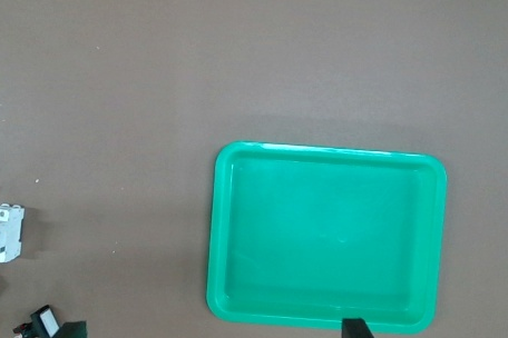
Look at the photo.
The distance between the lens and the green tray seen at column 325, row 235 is 646 millimeters.
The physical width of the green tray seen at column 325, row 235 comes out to 335 millimeters.
